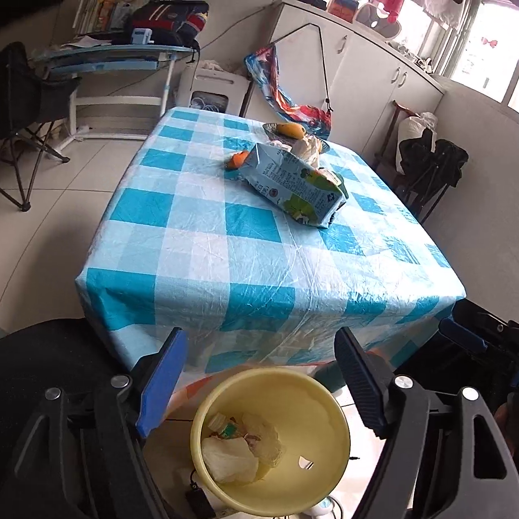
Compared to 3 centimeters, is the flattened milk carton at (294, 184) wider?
Yep
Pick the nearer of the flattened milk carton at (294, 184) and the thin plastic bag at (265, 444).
flattened milk carton
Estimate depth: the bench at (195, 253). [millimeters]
200
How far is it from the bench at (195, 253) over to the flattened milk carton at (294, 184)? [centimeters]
14.2
